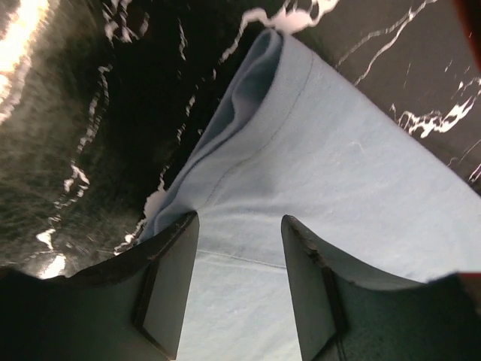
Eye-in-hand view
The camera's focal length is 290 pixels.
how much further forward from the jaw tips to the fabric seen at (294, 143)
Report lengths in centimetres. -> Close to 2.7cm.
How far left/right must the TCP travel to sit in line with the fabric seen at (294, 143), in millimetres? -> Roughly 28mm right.
